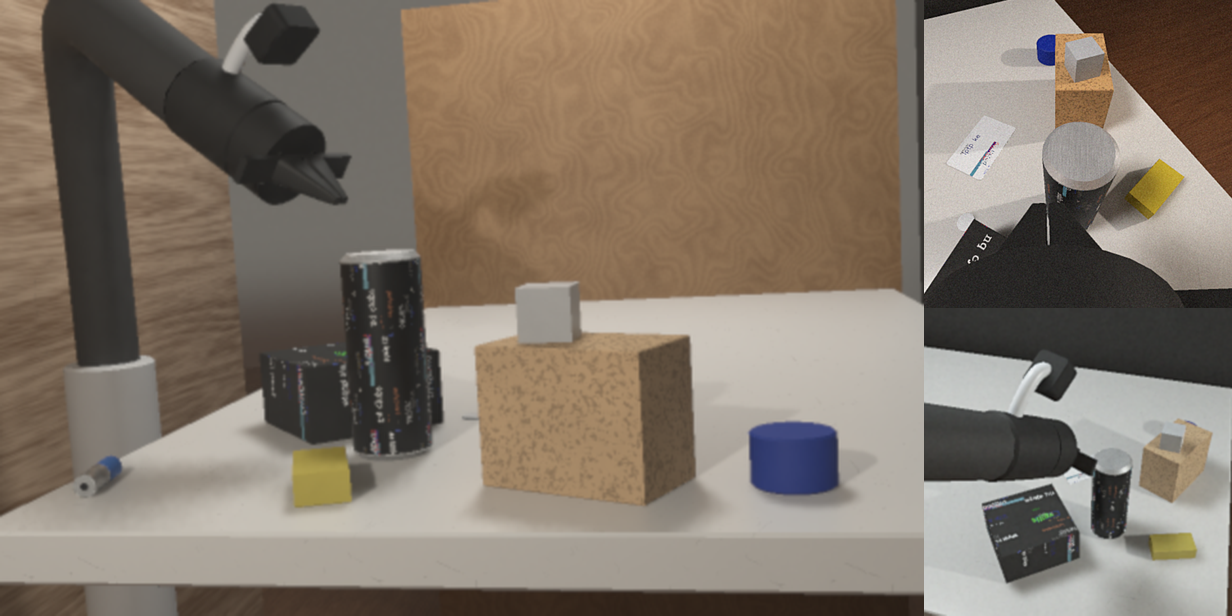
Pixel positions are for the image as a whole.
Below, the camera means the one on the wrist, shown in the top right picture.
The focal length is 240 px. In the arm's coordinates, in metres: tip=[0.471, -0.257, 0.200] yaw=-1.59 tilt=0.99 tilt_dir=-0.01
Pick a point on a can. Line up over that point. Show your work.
Can: pixel (1079, 168)
Where the gripper would land if it went straight down: (1051, 259)
Error right in the image: about 0.020 m
Error up in the image: about 0.035 m
Image right, in the arm's axes = (cos(yaw), sin(yaw)) = (cos(-1.59), sin(-1.59)) = (-0.019, -1.000)
Image up, in the arm's axes = (-sin(yaw), cos(yaw)) = (1.000, -0.019)
Move = error right * image right + error up * image up = 0.020 * (-0.019, -1.000) + 0.035 * (1.000, -0.019) = (0.035, -0.021) m
Target = tip + move = (0.471, -0.257) + (0.035, -0.021) = (0.506, -0.278) m
Length of the move = sqrt(0.035^2 + (-0.021)^2) = 0.041 m
Lined up already (within 0.02 m)? 0.041 >= 0.02, so no
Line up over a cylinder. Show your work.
Cylinder: pixel (1046, 50)
Where the gripper would land if it went straight down: (1051, 259)
Error right in the image: about 0.003 m
Error up in the image: about 0.293 m
Image right, in the arm's axes = (cos(yaw), sin(yaw)) = (cos(-1.59), sin(-1.59)) = (-0.019, -1.000)
Image up, in the arm's axes = (-sin(yaw), cos(yaw)) = (1.000, -0.019)
Move = error right * image right + error up * image up = 0.003 * (-0.019, -1.000) + 0.293 * (1.000, -0.019) = (0.293, -0.009) m
Target = tip + move = (0.471, -0.257) + (0.293, -0.009) = (0.764, -0.266) m
Length of the move = sqrt(0.293^2 + (-0.009)^2) = 0.293 m
Lined up already (within 0.02 m)? 0.293 >= 0.02, so no
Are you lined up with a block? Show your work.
Block: pixel (1153, 188)
Where the gripper would land if it went straight down: (1051, 259)
Error right in the image: about 0.114 m
Error up in the image: about 0.063 m
Image right, in the arm's axes = (cos(yaw), sin(yaw)) = (cos(-1.59), sin(-1.59)) = (-0.019, -1.000)
Image up, in the arm's axes = (-sin(yaw), cos(yaw)) = (1.000, -0.019)
Move = error right * image right + error up * image up = 0.114 * (-0.019, -1.000) + 0.063 * (1.000, -0.019) = (0.061, -0.115) m
Target = tip + move = (0.471, -0.257) + (0.061, -0.115) = (0.532, -0.372) m
Length of the move = sqrt(0.061^2 + (-0.115)^2) = 0.130 m
Lined up (within 0.02 m)? 0.130 >= 0.02, so no
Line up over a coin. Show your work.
Coin: pixel (964, 221)
Where the gripper would land if it went straight down: (1051, 259)
Error right in the image: about -0.093 m
Error up in the image: about 0.040 m
Image right, in the arm's axes = (cos(yaw), sin(yaw)) = (cos(-1.59), sin(-1.59)) = (-0.019, -1.000)
Image up, in the arm's axes = (-sin(yaw), cos(yaw)) = (1.000, -0.019)
Move = error right * image right + error up * image up = -0.093 * (-0.019, -1.000) + 0.040 * (1.000, -0.019) = (0.042, 0.092) m
Target = tip + move = (0.471, -0.257) + (0.042, 0.092) = (0.513, -0.165) m
Length of the move = sqrt(0.042^2 + 0.092^2) = 0.101 m
Lined up already (within 0.02 m)? 0.101 >= 0.02, so no
